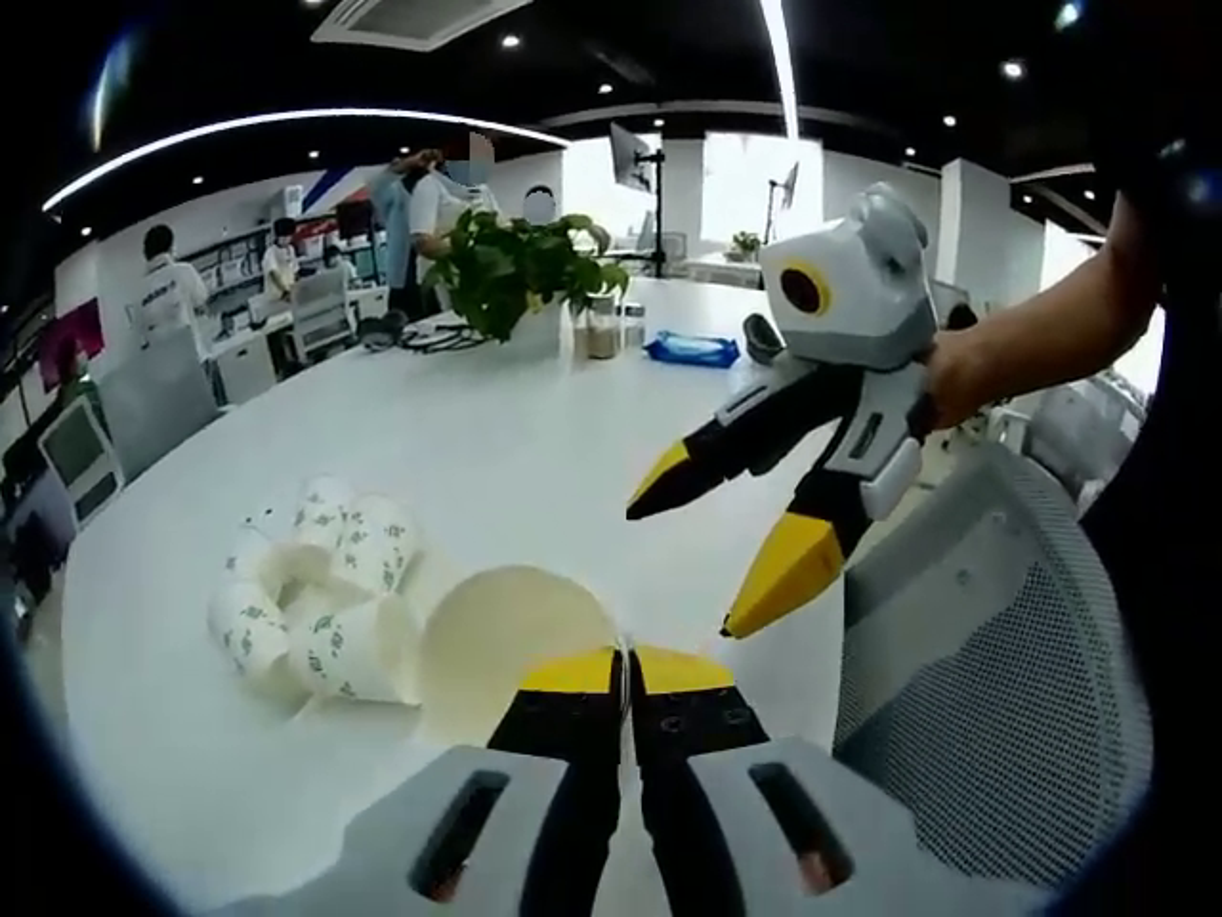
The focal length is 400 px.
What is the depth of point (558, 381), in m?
0.667
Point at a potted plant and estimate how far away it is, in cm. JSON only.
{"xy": [506, 272], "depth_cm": 60.3}
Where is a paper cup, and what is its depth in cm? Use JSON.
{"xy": [358, 654], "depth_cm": 17.4}
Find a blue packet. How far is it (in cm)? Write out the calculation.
Pixel: (669, 348)
Opposite edges: (648, 344), (737, 355)
Span in pixels = √((737 - 648)² + (355 - 344)²) = 90 px
Physical span ≈ 17.2 cm
Depth = focal length · physical span / span in pixels = 400 · 17.2 / 90 = 76.4 cm
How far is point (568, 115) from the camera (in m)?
4.110
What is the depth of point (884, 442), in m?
0.127
